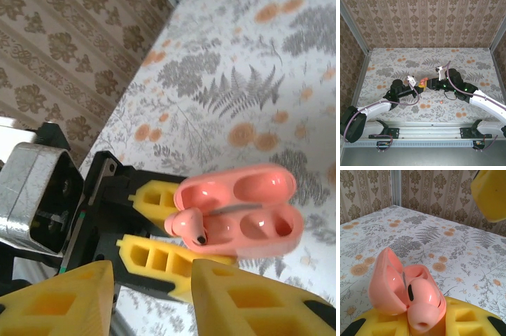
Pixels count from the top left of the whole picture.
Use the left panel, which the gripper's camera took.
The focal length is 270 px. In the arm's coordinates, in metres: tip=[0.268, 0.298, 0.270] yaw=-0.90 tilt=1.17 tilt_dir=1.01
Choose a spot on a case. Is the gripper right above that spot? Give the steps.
Case: pixel (252, 211)
Going straight down, the gripper lands at: (320, 324)
Gap right in the picture ~ 0.024 m (as if seen from straight overhead; perspective puts the point's pixel left of the landing spot)
Gap up in the picture ~ 0.035 m
Picture right, in the arm's axes = (cos(yaw), sin(yaw)) = (cos(-0.90), sin(-0.90)) = (0.622, -0.783)
Picture up, in the arm's axes = (-sin(yaw), cos(yaw)) = (0.783, 0.622)
Move = gap right * picture right + gap up * picture up = 0.024 * (0.622, -0.783) + 0.035 * (0.783, 0.622) = (0.042, 0.003) m
Goal = tip + move = (0.268, 0.298) + (0.042, 0.003) = (0.310, 0.301) m
Length of the move = sqrt(0.042**2 + 0.003**2) = 0.042 m
Lined up (within 0.02 m)? 0.042 >= 0.02, so no
